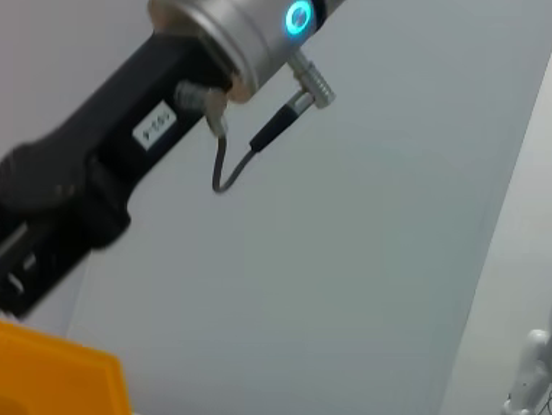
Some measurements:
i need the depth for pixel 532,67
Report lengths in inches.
34.4

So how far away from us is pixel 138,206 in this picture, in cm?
87.9

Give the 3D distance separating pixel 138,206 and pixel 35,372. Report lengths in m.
0.373

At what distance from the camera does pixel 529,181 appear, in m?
2.537

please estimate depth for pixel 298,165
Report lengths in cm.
87.5

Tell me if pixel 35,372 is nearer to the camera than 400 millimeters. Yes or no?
no

